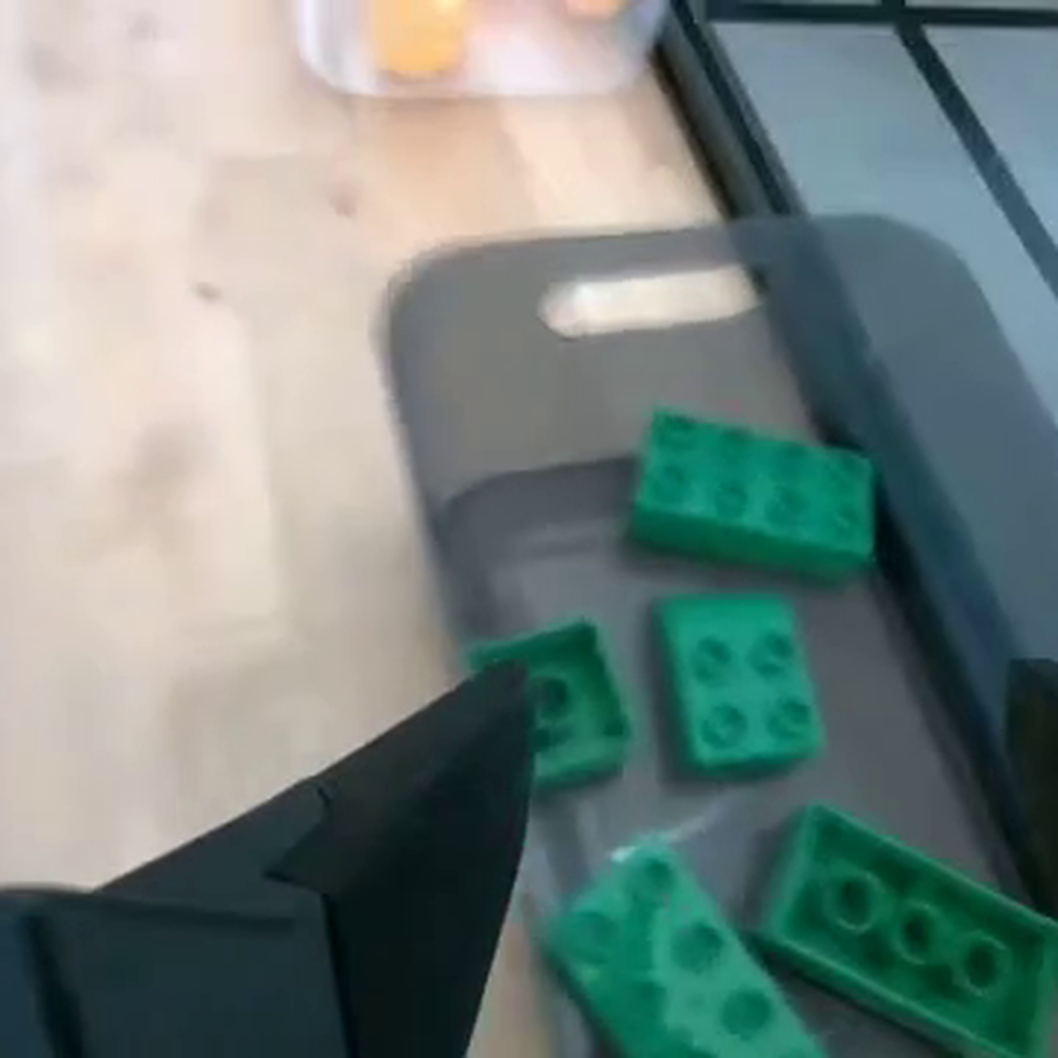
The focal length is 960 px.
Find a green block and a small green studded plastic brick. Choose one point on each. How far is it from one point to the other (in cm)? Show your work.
Green block: at (883, 924), depth ≈ 20.1 cm
Small green studded plastic brick: at (733, 633), depth ≈ 22.8 cm
Offset across the image ≈ 6.6 cm
Depth offset = 22.8 - 20.1 = 2.7 cm
Total distance = sqrt(offset across the image^2 + depth offset^2) = sqrt(6.6^2 + 2.7^2) = 7.1 cm
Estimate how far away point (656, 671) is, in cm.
23.9
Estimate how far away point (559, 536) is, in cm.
24.9
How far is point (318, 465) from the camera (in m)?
0.25
